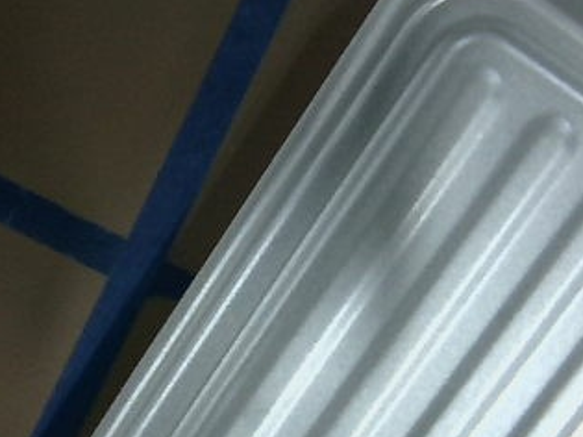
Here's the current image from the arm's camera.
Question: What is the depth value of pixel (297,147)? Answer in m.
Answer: 0.186 m

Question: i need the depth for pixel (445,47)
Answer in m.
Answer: 0.189 m

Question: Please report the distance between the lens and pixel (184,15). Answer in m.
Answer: 0.190 m

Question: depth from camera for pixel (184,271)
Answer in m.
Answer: 0.199 m

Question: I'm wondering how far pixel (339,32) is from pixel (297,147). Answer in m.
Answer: 0.028 m

